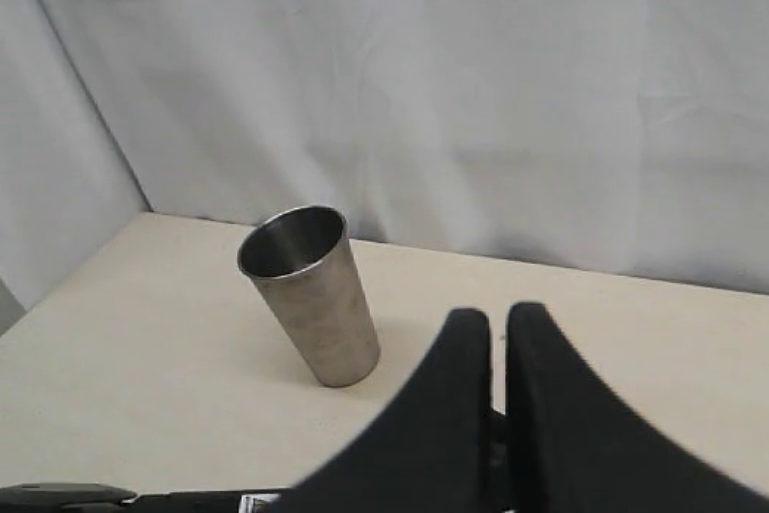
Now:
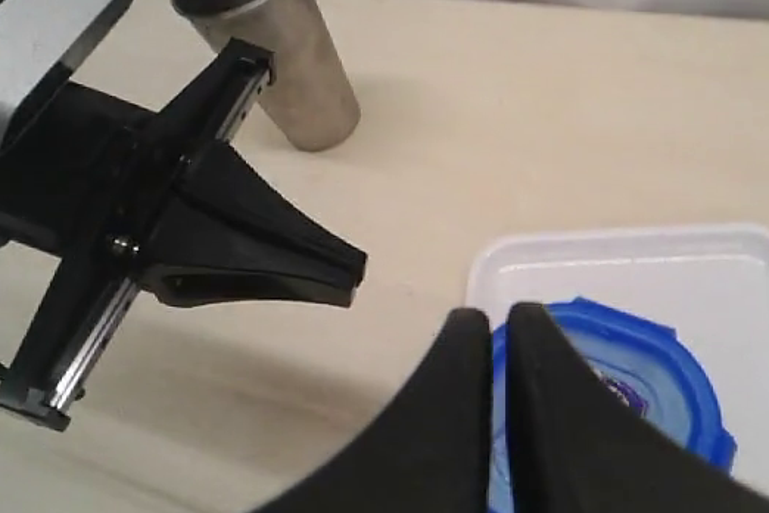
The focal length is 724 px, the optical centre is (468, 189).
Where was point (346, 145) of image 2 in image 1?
[366, 382]
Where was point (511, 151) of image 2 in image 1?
hidden
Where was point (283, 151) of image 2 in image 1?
[310, 387]
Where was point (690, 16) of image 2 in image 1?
[669, 281]
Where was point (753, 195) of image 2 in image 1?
[730, 448]
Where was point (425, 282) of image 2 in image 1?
out of view
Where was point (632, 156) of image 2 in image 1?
hidden
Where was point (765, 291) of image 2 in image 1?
out of view
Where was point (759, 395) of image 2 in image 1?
out of view
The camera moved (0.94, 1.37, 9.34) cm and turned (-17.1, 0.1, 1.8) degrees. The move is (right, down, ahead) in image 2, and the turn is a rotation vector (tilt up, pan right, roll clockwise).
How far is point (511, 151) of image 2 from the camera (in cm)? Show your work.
Same point in image 1: hidden, so can't triangulate
Depth by eye ~ 53.6 cm
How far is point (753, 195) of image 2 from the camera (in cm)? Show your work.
Same point in image 1: (730, 448)
Lens distortion: small
Without the rotation = (730, 448) rotated by (17.1, -0.1, -1.8) degrees = (718, 214)
Shift in x = 718 - 753 = -35 px
Pixels from centre = 718 - 468 = 250 px
Depth = (focal length * move right - pixels from centre * move ahead) / shift = (724 * 0.94 - 250 * 9.34) / (-35) = (680.56 - 2335) / (-35) = -1654.44 / (-35) = 47.3 cm
